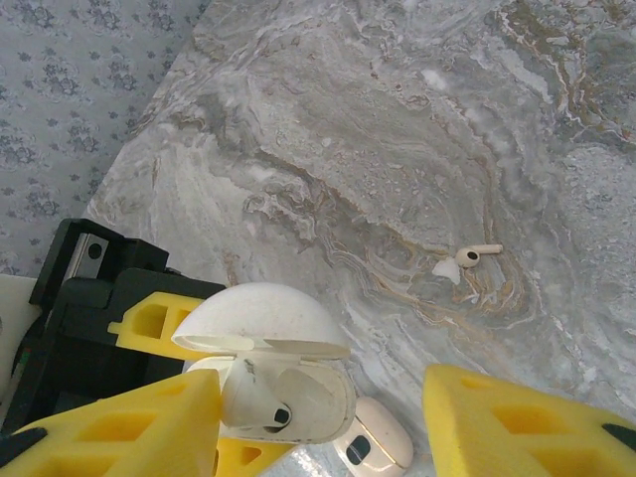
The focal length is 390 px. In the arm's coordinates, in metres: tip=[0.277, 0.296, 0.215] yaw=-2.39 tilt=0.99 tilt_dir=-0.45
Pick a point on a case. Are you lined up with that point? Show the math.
Case: at (298, 383)
Where the gripper would land if it went straight down: (340, 388)
Gap right in the picture ≈ -0.010 m
Gap up in the picture ≈ 0.002 m
Picture right, in the arm's axes = (cos(yaw), sin(yaw)) = (cos(-2.39), sin(-2.39)) = (-0.731, -0.683)
Picture up, in the arm's axes = (-sin(yaw), cos(yaw)) = (0.683, -0.731)
Move = gap right × picture right + gap up × picture up = -0.010 × (-0.731, -0.683) + 0.002 × (0.683, -0.731) = (0.009, 0.005) m
Target = tip + move = (0.277, 0.296) + (0.009, 0.005) = (0.286, 0.301) m
Length of the move = √(0.009² + 0.005²) = 0.010 m
Lined up (within 0.02 m)? 0.010 < 0.02, so yes
